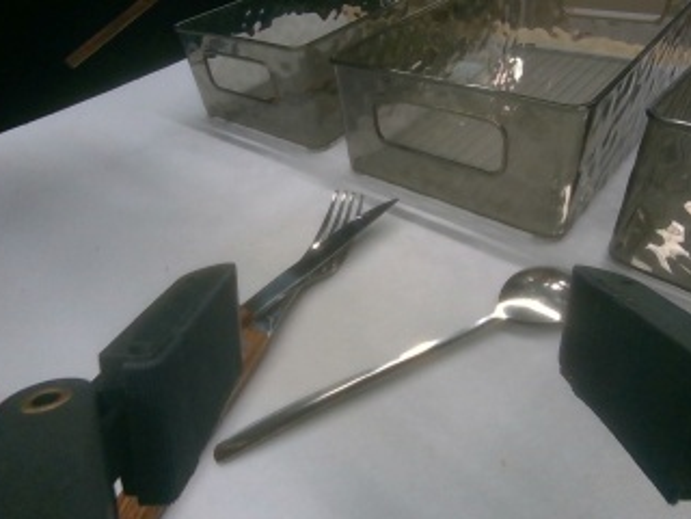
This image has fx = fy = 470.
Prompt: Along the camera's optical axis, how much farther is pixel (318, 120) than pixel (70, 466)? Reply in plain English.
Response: It's 0.287m deeper.

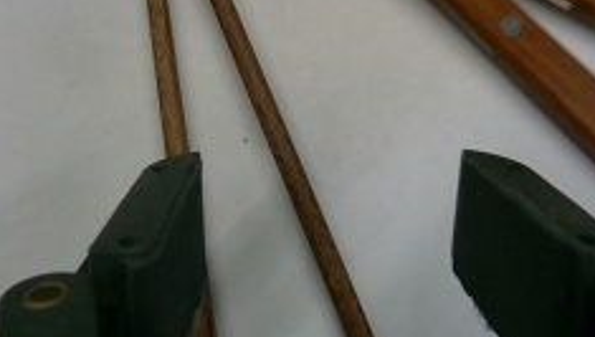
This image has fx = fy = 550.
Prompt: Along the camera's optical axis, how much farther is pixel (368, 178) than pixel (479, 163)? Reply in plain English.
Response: It's 0.058m deeper.

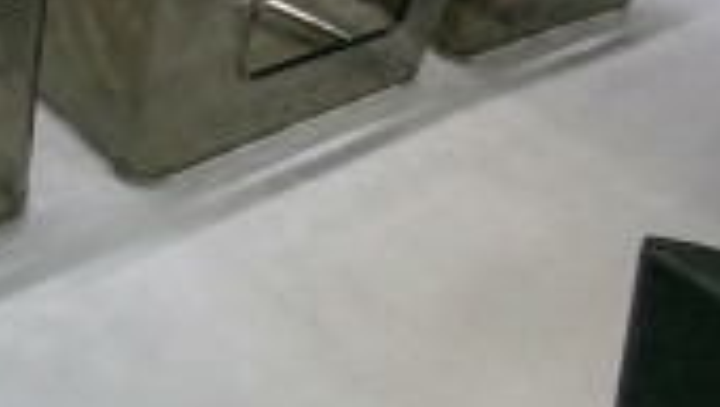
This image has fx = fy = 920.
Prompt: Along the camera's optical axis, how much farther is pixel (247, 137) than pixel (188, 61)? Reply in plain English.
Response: It's 0.047m deeper.

